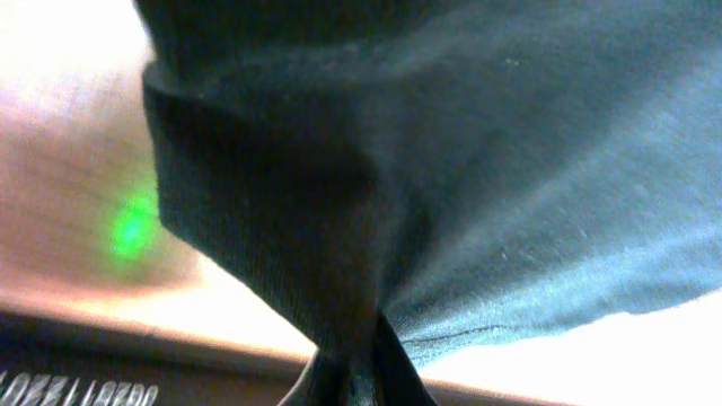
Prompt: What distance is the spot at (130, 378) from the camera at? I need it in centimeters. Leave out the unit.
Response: 11.8

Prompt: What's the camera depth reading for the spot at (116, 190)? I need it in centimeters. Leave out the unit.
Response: 7.2

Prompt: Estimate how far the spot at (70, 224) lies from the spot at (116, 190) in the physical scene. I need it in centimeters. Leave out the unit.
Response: 1.8

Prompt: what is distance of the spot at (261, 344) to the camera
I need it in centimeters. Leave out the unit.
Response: 14.3

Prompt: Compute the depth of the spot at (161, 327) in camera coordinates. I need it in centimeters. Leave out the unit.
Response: 12.6

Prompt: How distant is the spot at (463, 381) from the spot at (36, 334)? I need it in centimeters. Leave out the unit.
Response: 18.4

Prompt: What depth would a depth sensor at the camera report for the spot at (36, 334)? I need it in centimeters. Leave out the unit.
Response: 11.2

